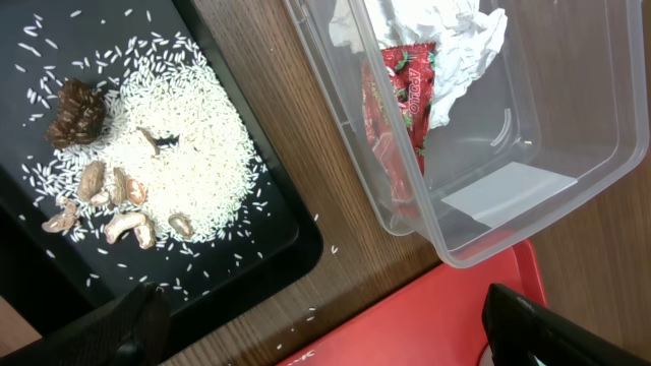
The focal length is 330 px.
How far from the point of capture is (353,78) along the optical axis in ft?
0.865

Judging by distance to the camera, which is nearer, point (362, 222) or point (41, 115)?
point (41, 115)

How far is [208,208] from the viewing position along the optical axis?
256mm

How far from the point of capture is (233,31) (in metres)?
0.239

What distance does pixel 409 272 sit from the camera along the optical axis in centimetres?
32.9

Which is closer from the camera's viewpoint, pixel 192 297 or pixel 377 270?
pixel 192 297

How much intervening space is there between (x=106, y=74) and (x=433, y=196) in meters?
0.279

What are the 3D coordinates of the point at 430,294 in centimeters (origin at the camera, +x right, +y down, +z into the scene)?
(10.7, 11.4, 34.0)

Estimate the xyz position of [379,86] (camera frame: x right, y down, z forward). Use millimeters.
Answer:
(29, -53, 179)

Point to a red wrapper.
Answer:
[401, 102]

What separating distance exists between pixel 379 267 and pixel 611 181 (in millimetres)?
194

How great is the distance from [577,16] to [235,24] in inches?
10.13

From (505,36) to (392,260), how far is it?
234 millimetres

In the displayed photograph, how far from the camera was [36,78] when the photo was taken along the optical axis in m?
0.209

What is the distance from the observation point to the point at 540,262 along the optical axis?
382 mm

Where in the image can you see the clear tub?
(570, 132)

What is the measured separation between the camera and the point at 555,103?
293 millimetres

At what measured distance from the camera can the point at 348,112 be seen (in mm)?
275

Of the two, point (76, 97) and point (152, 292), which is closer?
point (152, 292)
